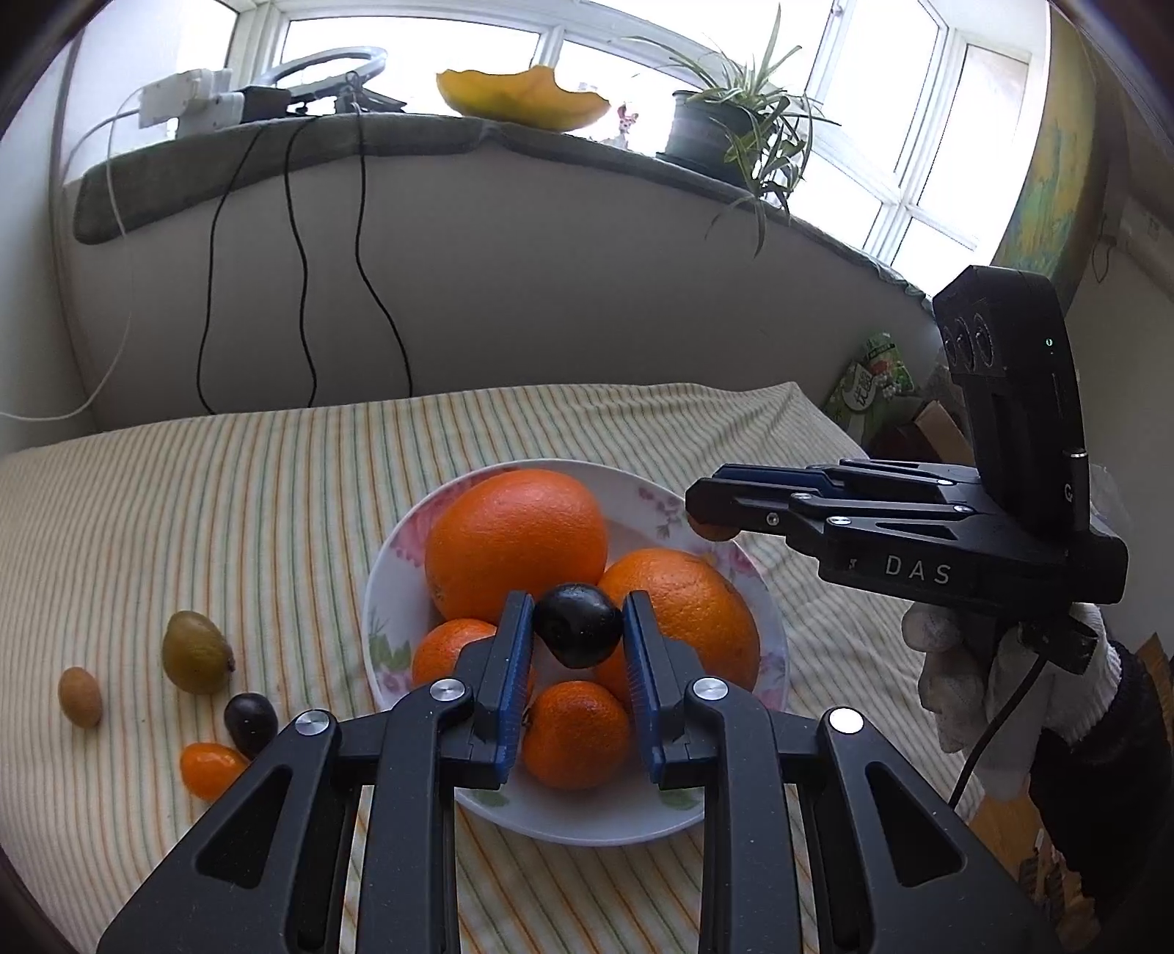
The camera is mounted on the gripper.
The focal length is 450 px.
[request] Does the dark plum measure wider than 4 centimeters across? Yes or no?
[reply] No.
[request] what depth is the dark plum at
Report lengths in cm. Just the number.
[reply] 11.1
[request] In this picture, how far from the camera is the white floral plate? Report lengths in cm. Just the number.
[reply] 16.4
